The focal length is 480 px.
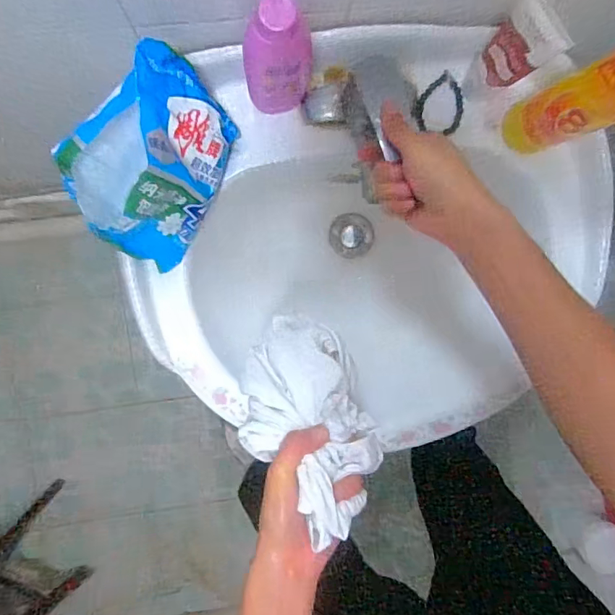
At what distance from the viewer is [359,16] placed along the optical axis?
0.828m

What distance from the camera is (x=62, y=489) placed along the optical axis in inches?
51.80

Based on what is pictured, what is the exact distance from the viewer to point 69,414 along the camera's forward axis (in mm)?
1331

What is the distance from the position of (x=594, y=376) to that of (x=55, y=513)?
1.393 meters

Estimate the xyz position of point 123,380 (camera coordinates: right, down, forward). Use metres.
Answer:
(-0.535, 0.213, 1.402)

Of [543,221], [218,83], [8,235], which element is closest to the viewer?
[218,83]

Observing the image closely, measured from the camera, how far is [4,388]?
4.043 ft

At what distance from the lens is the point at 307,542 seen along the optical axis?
0.393m

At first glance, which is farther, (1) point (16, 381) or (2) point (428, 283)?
(1) point (16, 381)

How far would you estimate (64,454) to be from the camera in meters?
1.320

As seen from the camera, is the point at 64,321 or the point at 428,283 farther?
the point at 64,321

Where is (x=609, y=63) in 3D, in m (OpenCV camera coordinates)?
(0.239, -0.193, 0.382)

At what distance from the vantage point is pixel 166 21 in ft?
2.756

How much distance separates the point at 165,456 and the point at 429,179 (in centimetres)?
131.6

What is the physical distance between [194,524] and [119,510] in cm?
22.5

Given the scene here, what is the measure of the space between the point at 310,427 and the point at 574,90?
0.374 m

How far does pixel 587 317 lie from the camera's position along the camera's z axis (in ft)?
1.168

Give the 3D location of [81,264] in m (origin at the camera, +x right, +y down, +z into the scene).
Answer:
(-0.605, -0.115, 1.293)

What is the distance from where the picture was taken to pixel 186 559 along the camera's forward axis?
1.439m

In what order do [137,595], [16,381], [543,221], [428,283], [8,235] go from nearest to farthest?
[543,221] < [428,283] < [8,235] < [16,381] < [137,595]

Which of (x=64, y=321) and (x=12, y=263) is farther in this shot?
(x=64, y=321)

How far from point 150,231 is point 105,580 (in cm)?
126.3

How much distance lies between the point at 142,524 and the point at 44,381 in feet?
1.670
